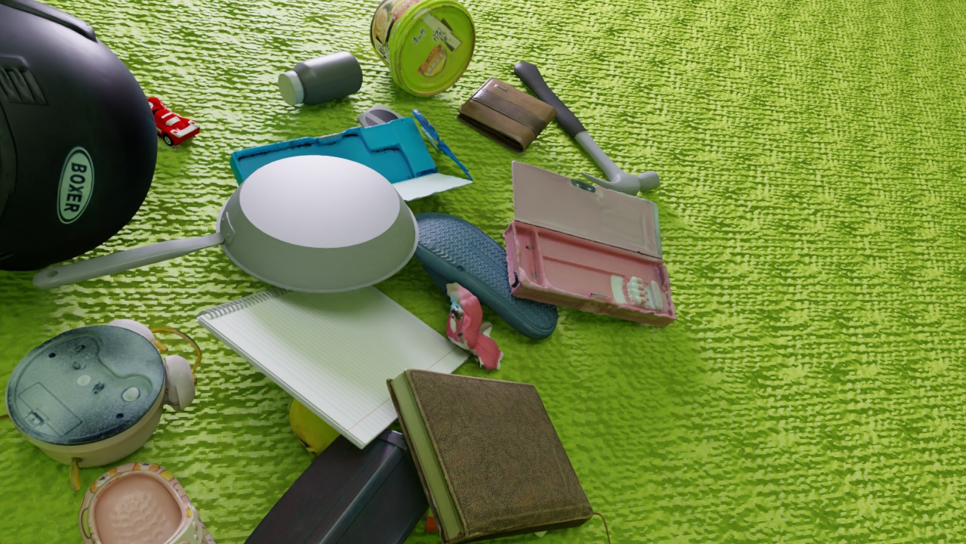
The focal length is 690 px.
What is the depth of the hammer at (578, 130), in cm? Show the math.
Opposite edges: (514, 65), (654, 189)
True size parallel to the image plane ≈ 28.7 cm
Size in the image = sqrt((654 - 514)^2 + (189 - 65)^2) = 187 px
Depth = focal length * true size / size in the image = 690 * 28.7 / 187 = 105.9 cm
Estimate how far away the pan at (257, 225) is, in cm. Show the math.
Opposite edges: (45, 269), (401, 269)
True size parallel to the image plane ≈ 34.3 cm
Size in the image = 401 - 45 = 356 px
Depth = focal length * true size / size in the image = 690 * 34.3 / 356 = 66.5 cm
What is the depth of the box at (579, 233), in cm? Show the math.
Opposite edges: (503, 235), (666, 269)
True size parallel to the image plane ≈ 20.4 cm
Size in the image = sqrt((666 - 503)^2 + (269 - 235)^2) = 167 px
Depth = focal length * true size / size in the image = 690 * 20.4 / 167 = 84.3 cm
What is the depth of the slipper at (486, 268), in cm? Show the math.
Opposite edges: (419, 237), (557, 311)
True size parallel to the image plane ≈ 18.2 cm
Size in the image = sqrt((557 - 419)^2 + (311 - 237)^2) = 157 px
Depth = focal length * true size / size in the image = 690 * 18.2 / 157 = 80.0 cm
